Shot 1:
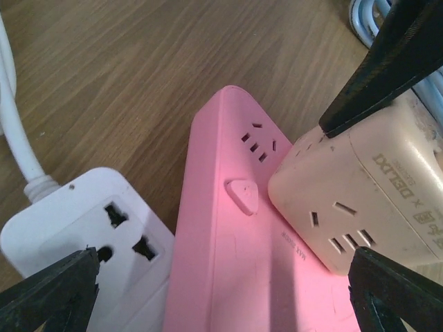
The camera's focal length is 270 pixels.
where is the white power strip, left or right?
Left.
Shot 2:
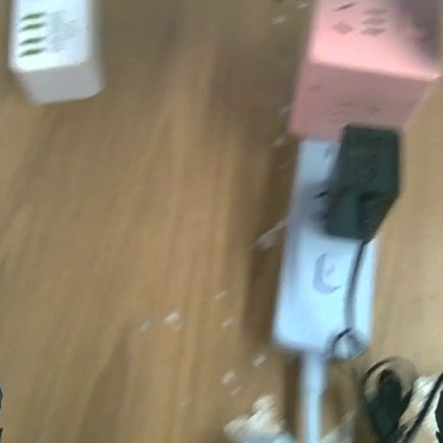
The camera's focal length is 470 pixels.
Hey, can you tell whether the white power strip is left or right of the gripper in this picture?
Left.
